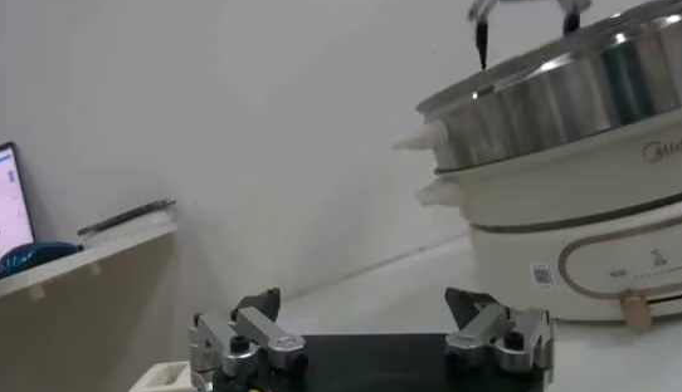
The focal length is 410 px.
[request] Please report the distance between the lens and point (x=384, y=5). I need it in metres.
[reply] I'd estimate 0.713 metres.
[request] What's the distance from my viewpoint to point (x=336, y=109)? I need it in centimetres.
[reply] About 73.8 centimetres.
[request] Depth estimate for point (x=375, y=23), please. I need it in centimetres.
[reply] I'd say 71.7 centimetres.
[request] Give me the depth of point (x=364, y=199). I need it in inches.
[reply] It's roughly 29.6 inches from the lens.
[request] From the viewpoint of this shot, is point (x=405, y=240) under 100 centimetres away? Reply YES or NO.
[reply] YES
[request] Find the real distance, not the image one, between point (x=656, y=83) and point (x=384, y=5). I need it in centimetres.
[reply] Close to 52.5 centimetres.
